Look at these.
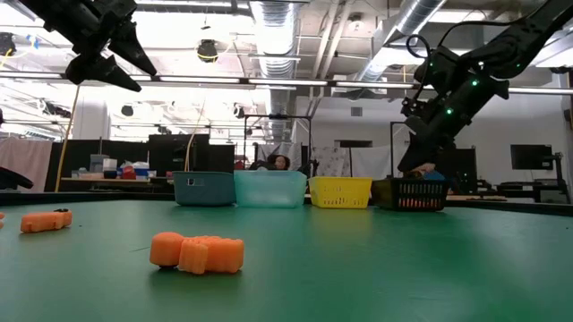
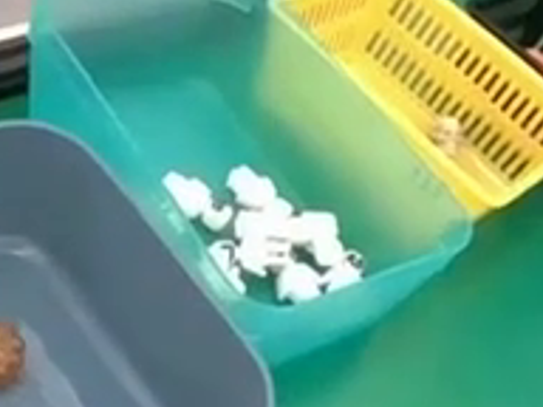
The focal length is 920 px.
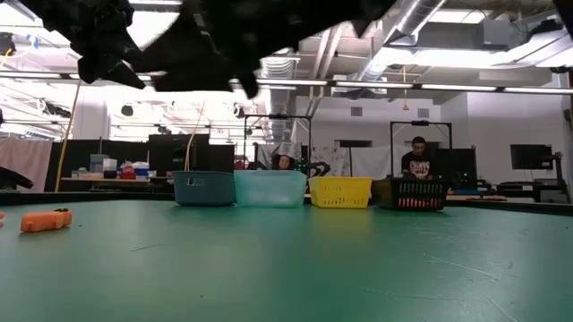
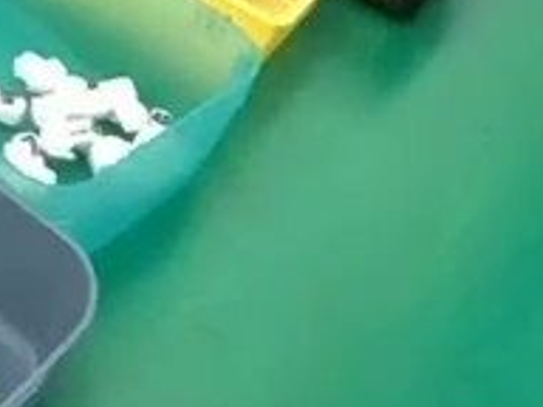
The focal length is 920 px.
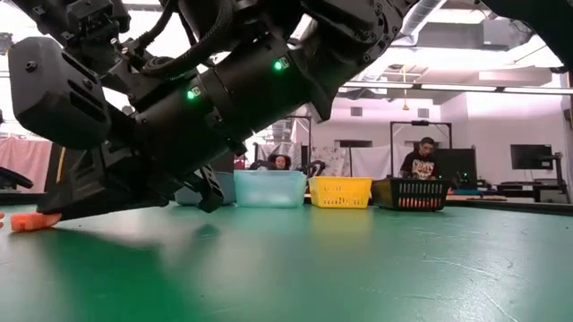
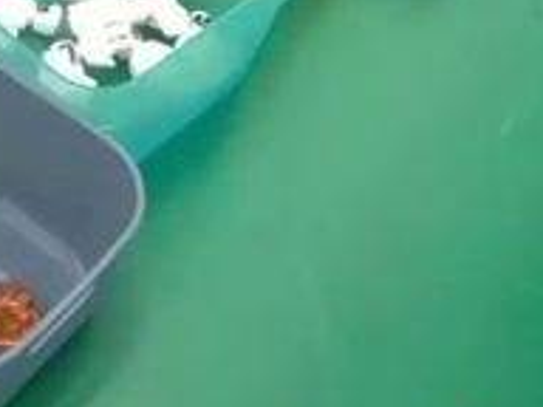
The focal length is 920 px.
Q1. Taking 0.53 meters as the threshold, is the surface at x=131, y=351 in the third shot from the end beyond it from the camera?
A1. no

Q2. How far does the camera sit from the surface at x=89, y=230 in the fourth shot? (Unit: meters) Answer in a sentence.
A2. The surface at x=89, y=230 in the fourth shot sits about 0.351 meters away.

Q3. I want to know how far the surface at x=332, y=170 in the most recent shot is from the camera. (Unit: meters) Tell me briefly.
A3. About 0.405 meters.

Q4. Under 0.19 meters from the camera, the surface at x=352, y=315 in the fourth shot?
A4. no

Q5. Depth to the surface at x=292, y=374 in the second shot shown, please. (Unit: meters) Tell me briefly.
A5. About 0.399 meters from the camera.

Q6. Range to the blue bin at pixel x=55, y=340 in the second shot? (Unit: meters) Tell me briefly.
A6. Estimated at 0.354 meters.

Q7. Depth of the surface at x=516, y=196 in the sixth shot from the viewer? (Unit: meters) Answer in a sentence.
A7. Its depth is about 0.424 meters.

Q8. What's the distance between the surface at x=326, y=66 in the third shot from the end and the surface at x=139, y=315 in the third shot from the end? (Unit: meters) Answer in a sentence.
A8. It comes to 0.203 meters.

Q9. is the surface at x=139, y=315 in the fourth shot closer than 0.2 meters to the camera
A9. no

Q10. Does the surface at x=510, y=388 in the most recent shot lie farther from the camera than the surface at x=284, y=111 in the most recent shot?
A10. no

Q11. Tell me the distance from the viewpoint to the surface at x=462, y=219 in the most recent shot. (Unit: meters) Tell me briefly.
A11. Roughly 0.407 meters from the viewpoint.

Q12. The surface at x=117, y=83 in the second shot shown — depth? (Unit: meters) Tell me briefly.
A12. Approximately 0.465 meters.

